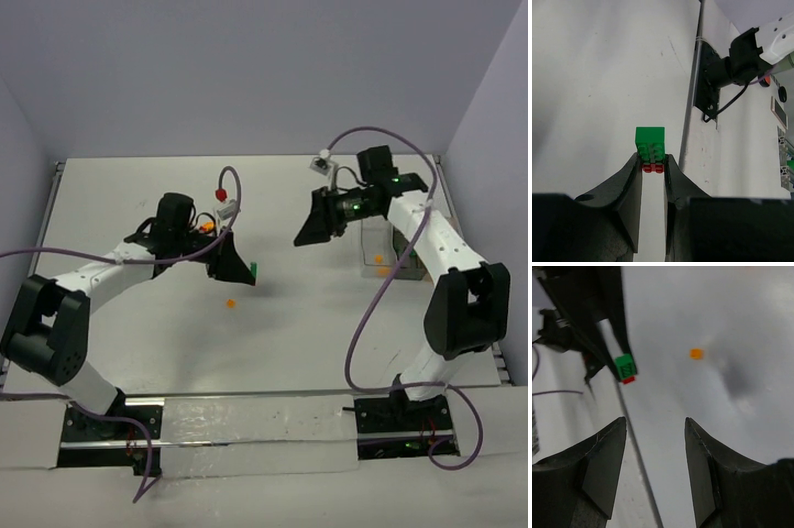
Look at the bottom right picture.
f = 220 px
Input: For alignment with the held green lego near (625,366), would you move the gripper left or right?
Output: Left, no doubt.
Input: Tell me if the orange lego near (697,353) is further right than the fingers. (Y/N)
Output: Y
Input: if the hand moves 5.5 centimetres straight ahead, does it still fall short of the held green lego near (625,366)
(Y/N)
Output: Y
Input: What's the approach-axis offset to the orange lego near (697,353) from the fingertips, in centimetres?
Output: Estimated 20.9 centimetres.
